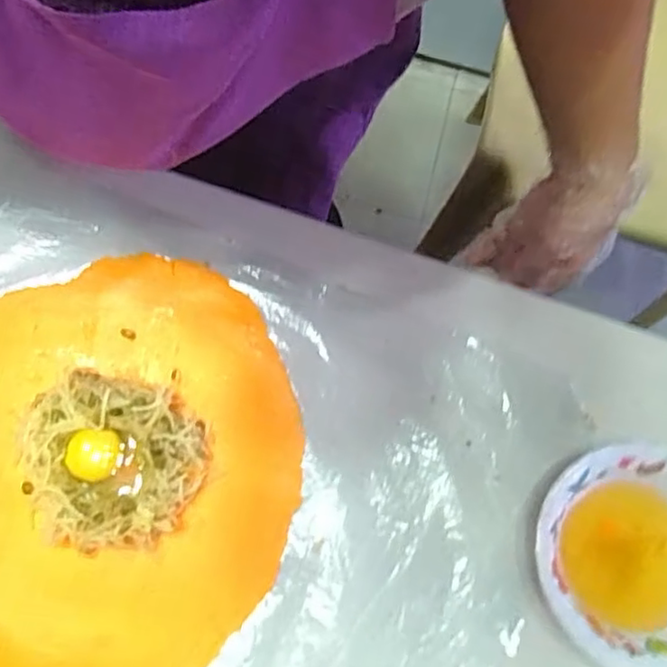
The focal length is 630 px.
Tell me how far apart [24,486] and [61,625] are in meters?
0.08

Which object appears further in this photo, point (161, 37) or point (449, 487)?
point (449, 487)

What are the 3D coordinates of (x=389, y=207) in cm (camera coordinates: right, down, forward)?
(10.7, -24.6, 124.4)

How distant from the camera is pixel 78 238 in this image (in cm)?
41.0

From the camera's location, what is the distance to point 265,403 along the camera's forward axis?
0.40m

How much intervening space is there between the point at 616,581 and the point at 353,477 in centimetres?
15.8

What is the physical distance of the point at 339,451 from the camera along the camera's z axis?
39.0 cm

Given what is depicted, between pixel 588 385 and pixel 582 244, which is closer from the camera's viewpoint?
pixel 588 385

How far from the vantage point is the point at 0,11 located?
0.20 meters

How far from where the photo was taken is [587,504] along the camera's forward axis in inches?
15.17

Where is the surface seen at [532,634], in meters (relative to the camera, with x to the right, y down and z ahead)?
(0.113, 0.172, 0.369)

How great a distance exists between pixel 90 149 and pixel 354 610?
28.6 centimetres

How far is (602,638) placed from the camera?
352mm

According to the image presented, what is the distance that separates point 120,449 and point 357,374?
0.15 metres

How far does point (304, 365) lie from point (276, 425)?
43mm

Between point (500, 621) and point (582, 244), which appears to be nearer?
point (500, 621)

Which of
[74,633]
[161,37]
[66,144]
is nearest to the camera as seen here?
[161,37]

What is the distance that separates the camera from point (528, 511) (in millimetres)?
392

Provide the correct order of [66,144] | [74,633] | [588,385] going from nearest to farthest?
[66,144] → [74,633] → [588,385]

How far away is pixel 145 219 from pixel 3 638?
0.27 m

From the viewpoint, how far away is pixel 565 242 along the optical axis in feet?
1.60

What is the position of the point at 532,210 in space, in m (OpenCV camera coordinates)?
(0.154, -0.096, 0.505)

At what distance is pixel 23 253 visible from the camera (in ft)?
1.33
